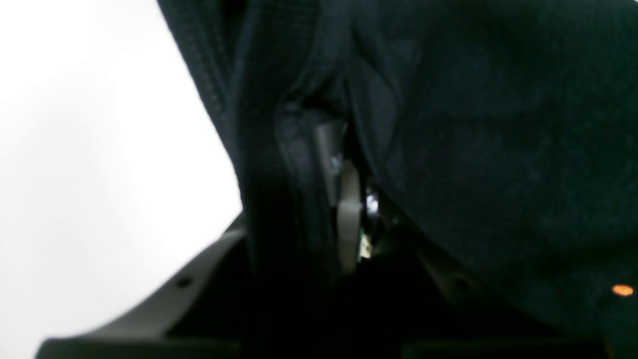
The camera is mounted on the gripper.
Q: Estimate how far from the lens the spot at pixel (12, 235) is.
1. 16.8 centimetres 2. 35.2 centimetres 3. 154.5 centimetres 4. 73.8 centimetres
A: 1.
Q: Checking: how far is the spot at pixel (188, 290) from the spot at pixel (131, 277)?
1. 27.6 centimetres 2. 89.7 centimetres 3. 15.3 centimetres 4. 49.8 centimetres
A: 3.
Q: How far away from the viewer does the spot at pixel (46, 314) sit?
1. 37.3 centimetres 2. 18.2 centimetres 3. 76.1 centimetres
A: 2.
